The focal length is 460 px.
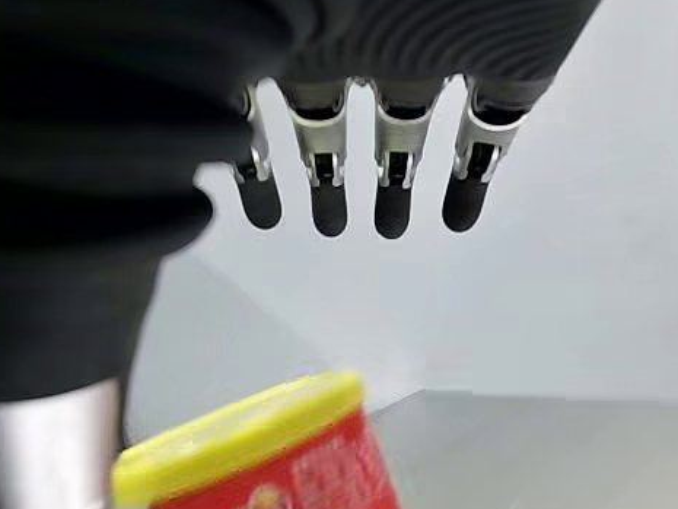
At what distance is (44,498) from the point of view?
0.077 meters

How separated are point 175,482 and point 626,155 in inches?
45.09

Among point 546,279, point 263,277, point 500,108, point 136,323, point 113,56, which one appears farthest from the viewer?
point 546,279

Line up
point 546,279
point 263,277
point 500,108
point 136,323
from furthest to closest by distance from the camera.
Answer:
1. point 546,279
2. point 263,277
3. point 500,108
4. point 136,323

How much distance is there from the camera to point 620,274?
95.0 cm

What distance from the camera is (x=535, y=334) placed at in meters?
0.845

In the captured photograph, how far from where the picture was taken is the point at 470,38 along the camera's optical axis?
81mm

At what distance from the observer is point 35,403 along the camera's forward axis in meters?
0.068

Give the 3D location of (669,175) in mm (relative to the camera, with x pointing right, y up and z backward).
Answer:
(757, 178, -1055)

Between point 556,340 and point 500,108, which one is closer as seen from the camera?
point 500,108

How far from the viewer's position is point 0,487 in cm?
7.4

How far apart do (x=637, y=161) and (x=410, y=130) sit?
1.089m

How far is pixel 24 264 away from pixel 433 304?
0.746m

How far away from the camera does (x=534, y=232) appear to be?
88.3 cm

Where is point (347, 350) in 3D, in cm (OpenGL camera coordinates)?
(1.4, -15.1, -70.6)

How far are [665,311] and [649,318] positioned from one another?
5.6cm

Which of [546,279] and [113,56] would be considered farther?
[546,279]

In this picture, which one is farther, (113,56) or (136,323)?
(136,323)

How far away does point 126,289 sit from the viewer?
6.5cm

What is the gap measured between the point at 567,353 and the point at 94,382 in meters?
0.945

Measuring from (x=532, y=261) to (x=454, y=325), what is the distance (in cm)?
21.9

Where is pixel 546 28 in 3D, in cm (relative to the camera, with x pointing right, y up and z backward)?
(3.4, 3.7, -8.0)

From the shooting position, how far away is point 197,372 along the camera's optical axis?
0.628m
